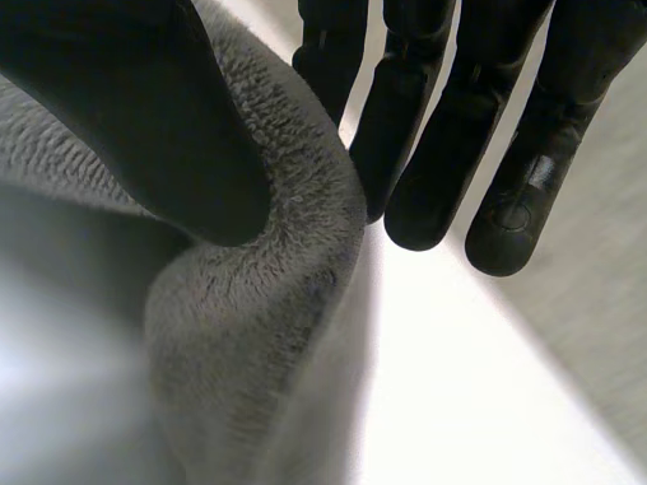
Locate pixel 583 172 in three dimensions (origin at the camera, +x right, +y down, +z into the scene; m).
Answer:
(0.313, -0.084, 0.591)

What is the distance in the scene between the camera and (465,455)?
0.435m

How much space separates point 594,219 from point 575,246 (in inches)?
1.51

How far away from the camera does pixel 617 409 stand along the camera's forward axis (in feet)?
1.909

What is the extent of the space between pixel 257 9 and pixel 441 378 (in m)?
0.669

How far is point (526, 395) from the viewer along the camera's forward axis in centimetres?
54.2

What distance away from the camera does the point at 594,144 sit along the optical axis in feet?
1.913

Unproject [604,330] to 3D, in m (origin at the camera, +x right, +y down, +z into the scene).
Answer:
(0.340, 0.106, 0.586)

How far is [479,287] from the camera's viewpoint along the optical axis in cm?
63.1

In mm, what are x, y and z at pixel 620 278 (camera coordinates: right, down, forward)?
(351, 42, 573)

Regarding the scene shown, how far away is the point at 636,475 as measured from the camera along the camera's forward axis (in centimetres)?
56.1

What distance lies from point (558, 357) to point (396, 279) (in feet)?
0.877

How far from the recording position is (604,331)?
586 millimetres

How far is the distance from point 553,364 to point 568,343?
0.111ft

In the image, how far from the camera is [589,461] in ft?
1.745

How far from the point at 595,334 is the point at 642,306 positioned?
0.062 meters

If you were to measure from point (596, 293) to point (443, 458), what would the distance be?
31.1 centimetres

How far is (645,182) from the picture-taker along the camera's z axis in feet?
1.822
